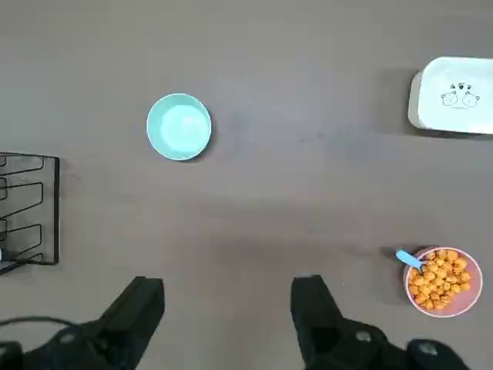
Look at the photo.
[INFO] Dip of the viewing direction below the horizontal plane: 83°
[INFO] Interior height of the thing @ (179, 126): 1.5 inches
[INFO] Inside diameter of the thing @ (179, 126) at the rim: 4.4 inches
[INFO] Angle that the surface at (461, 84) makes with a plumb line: 88°
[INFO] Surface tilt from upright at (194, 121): 87°
